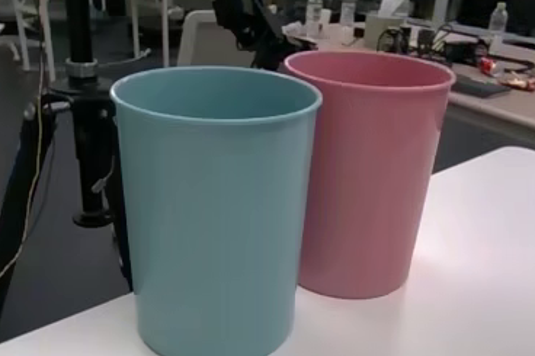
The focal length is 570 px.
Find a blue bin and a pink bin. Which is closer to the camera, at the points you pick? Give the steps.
Blue bin: pixel (214, 188), depth ≈ 40.6 cm
Pink bin: pixel (377, 137), depth ≈ 50.6 cm
Comparison: 40.6 < 50.6
Closer: blue bin
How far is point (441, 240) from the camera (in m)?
0.726
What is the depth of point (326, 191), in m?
0.544
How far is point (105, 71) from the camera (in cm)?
487.3
